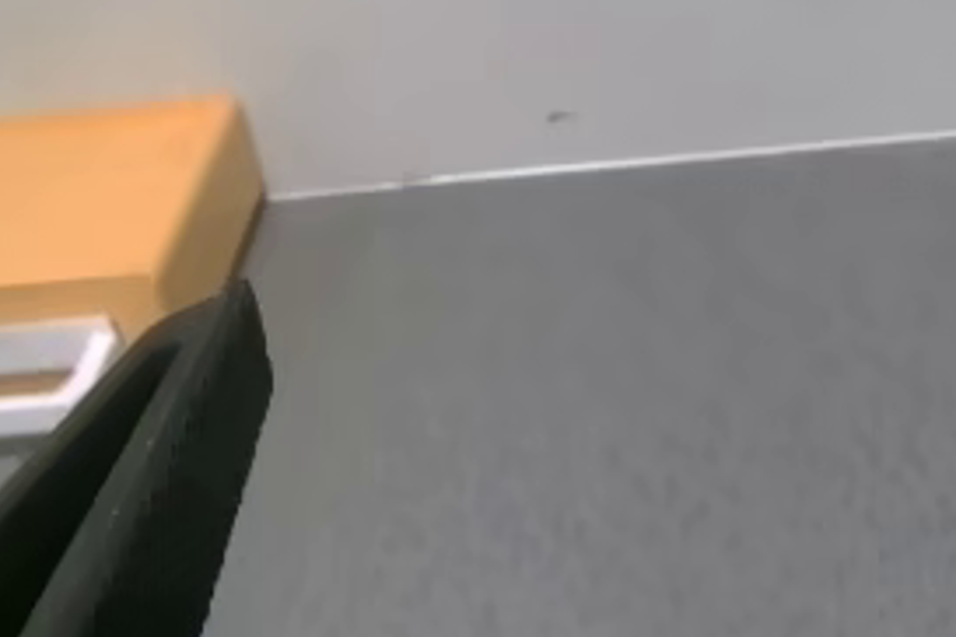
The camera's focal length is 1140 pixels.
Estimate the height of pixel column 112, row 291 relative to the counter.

7.0 centimeters

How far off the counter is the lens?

37.9 centimeters

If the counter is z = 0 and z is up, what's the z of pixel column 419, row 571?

0.0 centimeters

